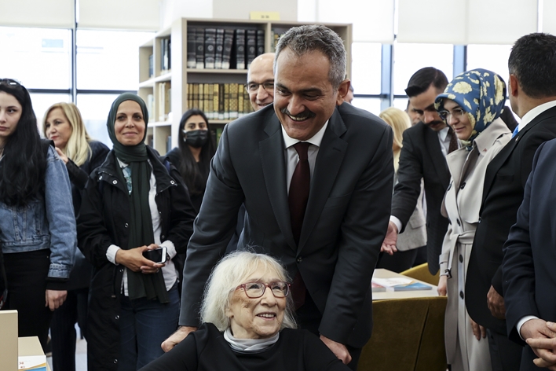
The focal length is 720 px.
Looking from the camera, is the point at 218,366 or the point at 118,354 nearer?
the point at 218,366

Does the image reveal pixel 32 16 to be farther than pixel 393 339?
Yes

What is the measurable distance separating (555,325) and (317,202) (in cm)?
69

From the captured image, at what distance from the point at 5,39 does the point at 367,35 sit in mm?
3820

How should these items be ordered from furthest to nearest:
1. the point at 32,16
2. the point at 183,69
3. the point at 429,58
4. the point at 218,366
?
the point at 429,58 → the point at 32,16 → the point at 183,69 → the point at 218,366

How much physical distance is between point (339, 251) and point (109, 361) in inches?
61.2

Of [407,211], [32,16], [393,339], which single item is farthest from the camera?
[32,16]

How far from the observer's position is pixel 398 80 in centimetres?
839

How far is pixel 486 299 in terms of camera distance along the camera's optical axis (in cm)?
268

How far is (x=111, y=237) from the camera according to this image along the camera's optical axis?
323cm

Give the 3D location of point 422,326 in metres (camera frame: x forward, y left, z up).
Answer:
(2.98, -0.58, -0.57)

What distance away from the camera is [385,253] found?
15.2ft

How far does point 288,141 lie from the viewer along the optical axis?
213cm

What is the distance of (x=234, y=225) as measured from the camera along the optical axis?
226 cm

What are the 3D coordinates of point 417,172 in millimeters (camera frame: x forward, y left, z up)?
(4121, -769, 71)

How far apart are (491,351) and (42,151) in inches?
77.6

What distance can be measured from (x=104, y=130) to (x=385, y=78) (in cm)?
323

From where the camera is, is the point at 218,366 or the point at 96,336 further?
the point at 96,336

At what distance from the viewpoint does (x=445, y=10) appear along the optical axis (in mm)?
8304

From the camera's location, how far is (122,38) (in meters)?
7.52

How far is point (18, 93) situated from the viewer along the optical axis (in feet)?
9.89

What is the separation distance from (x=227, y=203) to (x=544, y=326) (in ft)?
3.06

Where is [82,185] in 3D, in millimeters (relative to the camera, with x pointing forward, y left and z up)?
(3797, 1050, 3)
